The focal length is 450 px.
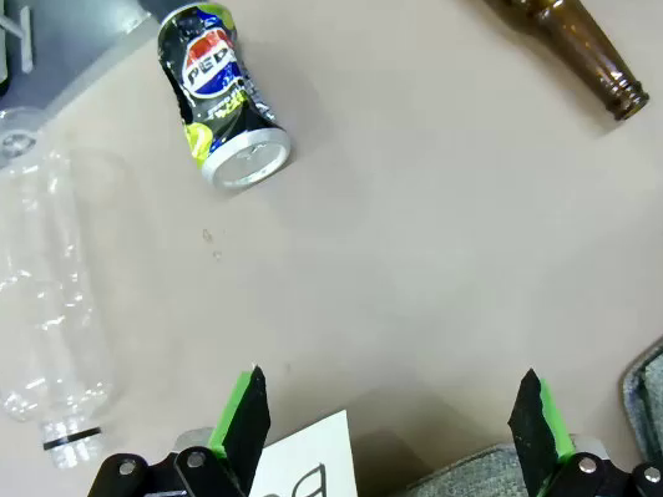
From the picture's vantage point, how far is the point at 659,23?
0.227 m

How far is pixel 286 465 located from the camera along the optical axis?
0.199m

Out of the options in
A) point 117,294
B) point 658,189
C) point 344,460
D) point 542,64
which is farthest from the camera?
point 117,294

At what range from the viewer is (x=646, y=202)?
0.216 m

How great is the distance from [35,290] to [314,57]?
0.872 feet

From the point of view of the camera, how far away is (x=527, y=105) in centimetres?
23.9

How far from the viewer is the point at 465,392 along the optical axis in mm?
224

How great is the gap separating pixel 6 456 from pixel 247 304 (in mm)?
275

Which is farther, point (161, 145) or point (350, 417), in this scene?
point (161, 145)

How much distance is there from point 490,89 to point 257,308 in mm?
188

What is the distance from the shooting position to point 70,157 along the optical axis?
30.6 cm

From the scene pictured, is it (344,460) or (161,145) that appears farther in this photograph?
(161,145)

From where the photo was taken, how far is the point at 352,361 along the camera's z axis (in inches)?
9.43

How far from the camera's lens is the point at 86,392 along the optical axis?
0.900 ft

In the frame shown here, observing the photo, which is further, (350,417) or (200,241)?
(200,241)

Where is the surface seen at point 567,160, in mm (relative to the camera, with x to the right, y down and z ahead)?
(133, -52, 230)

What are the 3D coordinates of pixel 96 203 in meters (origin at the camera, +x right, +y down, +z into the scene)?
(-0.167, -0.034, 0.292)

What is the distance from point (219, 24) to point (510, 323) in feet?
0.771

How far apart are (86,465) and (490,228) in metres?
0.315

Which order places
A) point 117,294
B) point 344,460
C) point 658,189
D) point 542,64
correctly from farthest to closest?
1. point 117,294
2. point 542,64
3. point 658,189
4. point 344,460

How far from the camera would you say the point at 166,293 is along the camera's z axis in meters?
0.270

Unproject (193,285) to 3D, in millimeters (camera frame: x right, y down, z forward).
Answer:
(-84, 22, 266)

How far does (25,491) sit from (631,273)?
0.473m
